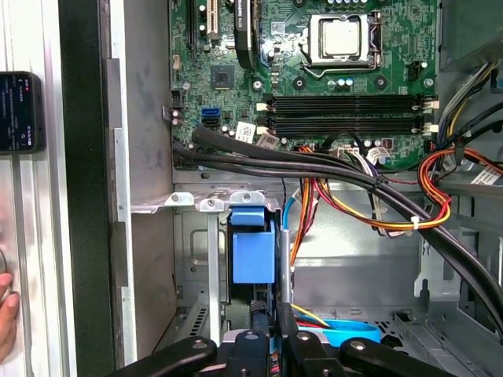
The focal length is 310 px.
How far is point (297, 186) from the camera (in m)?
0.31
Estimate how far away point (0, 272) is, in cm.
32.9
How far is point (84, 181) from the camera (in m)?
0.14
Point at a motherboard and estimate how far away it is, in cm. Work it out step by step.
Location: (317, 74)
Opposite edges: (171, 84), (434, 84)
Size in the image = 434 - 171 = 263 px
Real size ≈ 24.4 cm
Distance = focal length * real size / size in the image = 310 * 24.4 / 263 = 28.8 cm
